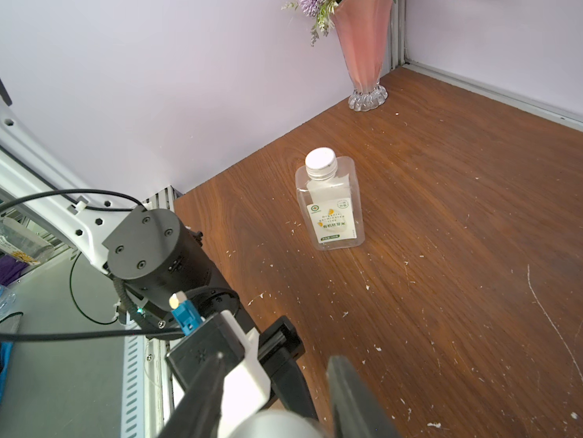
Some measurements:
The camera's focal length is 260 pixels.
How much jaw opening does the white cap at (321, 158) require?
1) 3.8 centimetres 2) 7.1 centimetres 3) 13.2 centimetres 4) 24.5 centimetres
1
Tell me the distance from the camera to the white cap at (321, 158).
1) 59.1 centimetres 2) 33.7 centimetres
2
